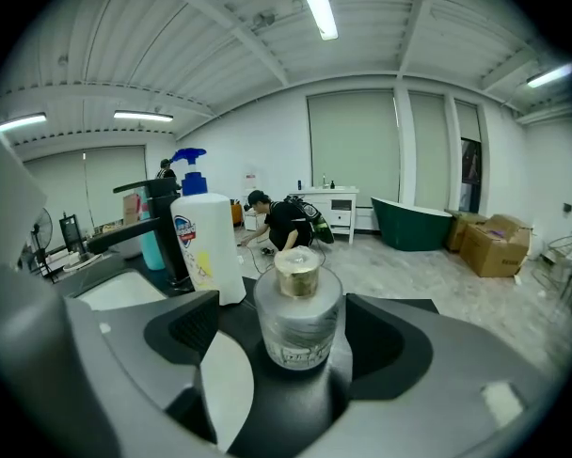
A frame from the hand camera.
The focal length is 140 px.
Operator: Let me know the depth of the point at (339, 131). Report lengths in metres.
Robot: about 2.13 metres
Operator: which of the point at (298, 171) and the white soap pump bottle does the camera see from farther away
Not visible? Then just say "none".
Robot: the point at (298, 171)
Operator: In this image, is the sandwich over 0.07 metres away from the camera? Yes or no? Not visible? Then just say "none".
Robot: none
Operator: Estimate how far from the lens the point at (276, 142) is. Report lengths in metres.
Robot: about 2.53 metres
